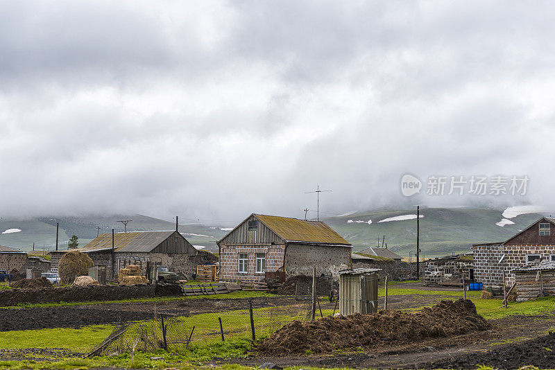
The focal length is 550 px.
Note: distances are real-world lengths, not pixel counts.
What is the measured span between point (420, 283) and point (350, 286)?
46562 millimetres

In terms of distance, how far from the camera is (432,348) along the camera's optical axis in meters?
18.0

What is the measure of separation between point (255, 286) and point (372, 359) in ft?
111

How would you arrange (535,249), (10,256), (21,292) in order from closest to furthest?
(21,292) → (535,249) → (10,256)

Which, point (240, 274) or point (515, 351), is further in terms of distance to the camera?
point (240, 274)

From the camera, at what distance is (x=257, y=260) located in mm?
54469

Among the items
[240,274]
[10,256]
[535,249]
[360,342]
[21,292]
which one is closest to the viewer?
[360,342]

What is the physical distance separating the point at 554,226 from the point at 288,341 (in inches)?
1402

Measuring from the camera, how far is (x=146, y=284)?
41.5m

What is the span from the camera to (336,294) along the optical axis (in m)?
41.4

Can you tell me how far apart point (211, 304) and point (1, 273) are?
42520mm

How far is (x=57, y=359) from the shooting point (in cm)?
1506

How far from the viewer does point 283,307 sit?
32406mm

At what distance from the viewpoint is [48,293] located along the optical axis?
36656 mm

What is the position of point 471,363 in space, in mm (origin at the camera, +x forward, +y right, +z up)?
(14352, 5074, -4674)

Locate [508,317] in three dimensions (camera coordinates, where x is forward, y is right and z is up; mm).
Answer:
(26625, 11231, -6449)

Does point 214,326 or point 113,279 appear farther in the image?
point 113,279

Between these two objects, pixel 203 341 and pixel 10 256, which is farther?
pixel 10 256

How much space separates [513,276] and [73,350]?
37991 mm

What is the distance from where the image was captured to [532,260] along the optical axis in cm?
4622

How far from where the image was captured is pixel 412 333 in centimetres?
1969

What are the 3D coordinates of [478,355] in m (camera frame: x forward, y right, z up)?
(15.41, 5.64, -4.81)

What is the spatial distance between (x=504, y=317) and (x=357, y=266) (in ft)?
141
